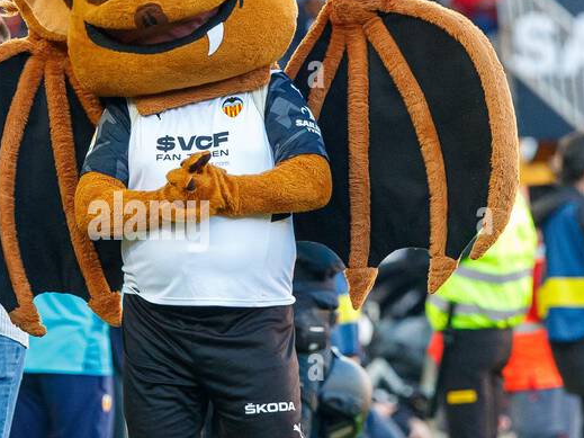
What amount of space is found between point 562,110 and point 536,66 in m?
0.48

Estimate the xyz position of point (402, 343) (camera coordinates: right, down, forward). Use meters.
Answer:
(0.61, 0.70, 11.76)

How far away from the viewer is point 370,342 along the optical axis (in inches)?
470

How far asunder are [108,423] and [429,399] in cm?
366

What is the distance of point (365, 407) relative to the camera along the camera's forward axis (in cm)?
837

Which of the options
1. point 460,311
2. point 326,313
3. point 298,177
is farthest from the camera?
point 460,311

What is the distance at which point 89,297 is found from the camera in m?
6.29

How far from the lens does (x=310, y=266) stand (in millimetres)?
7884

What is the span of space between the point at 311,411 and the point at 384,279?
3798 millimetres

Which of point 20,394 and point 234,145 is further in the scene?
point 20,394

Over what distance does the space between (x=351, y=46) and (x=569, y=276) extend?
4610 millimetres

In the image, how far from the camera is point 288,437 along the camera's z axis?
5.87 metres

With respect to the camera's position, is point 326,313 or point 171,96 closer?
point 171,96

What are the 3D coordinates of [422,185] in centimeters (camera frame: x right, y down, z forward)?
(38, -10, 617)

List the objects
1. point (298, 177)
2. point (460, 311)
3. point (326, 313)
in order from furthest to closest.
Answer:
point (460, 311) > point (326, 313) > point (298, 177)

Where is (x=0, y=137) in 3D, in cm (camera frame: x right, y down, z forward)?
(-88, -24, 630)

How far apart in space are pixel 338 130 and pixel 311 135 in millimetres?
331

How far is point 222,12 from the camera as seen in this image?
592cm

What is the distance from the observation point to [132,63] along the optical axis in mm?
5919

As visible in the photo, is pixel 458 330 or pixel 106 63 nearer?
pixel 106 63

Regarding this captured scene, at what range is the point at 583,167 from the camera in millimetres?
10729

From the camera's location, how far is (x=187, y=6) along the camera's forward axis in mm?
5851

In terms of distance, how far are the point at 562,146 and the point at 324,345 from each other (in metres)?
3.42
